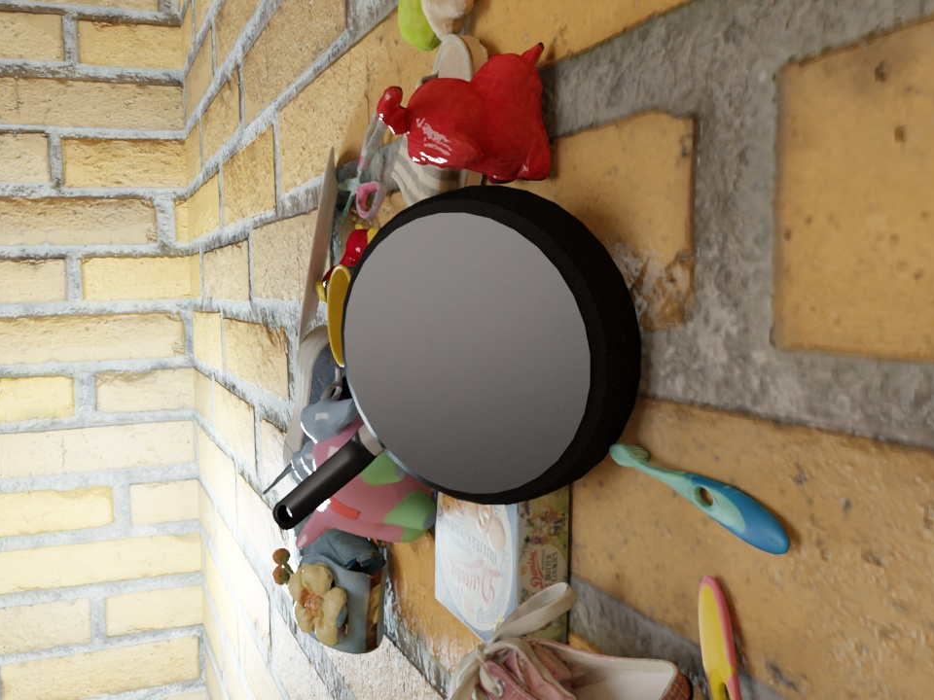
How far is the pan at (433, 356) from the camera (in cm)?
60.7
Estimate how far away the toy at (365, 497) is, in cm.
80.1
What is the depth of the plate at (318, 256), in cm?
105.8
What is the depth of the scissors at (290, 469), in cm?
88.3
